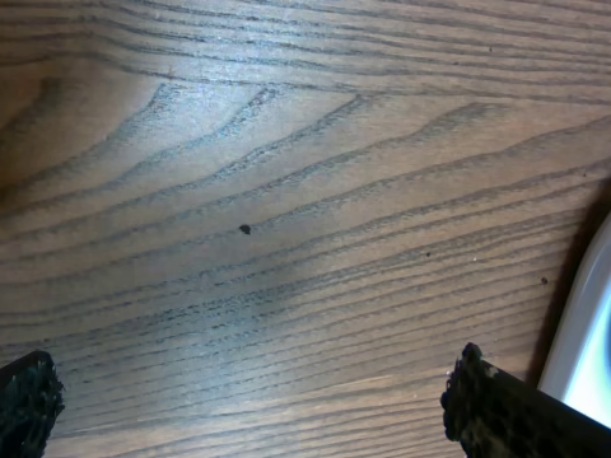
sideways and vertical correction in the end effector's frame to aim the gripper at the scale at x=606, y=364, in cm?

right by 16.5 cm and down by 7.1 cm

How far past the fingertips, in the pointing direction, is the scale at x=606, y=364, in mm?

about 76 mm

